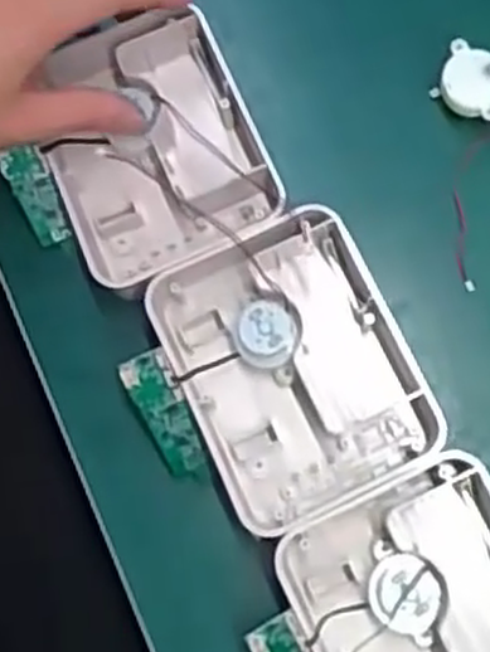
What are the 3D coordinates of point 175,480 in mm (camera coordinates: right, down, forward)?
(-33, 73, 476)

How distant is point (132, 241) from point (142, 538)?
143 millimetres

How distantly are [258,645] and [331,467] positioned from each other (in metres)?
0.09

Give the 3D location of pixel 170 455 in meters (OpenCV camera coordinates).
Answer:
(-0.034, 0.059, 0.459)

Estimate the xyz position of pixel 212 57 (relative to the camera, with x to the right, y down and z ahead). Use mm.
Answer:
(-17, -139, 487)

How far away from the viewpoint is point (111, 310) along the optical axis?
48.8 centimetres

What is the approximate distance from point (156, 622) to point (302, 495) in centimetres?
9.1

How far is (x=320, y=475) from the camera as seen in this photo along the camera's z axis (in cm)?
46.1

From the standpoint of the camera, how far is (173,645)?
1.541 ft

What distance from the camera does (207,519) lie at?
18.68 inches

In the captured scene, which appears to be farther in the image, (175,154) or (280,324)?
(175,154)

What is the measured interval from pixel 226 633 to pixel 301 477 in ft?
0.26

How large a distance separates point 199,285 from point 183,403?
0.203 ft

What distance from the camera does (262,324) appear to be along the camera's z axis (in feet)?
1.45

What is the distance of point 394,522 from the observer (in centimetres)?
44.5

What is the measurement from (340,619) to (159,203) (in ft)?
0.69

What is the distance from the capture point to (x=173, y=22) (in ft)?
1.55

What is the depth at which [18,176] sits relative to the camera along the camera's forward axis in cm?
47.3

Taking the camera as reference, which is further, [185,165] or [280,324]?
[185,165]

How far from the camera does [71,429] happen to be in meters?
0.48
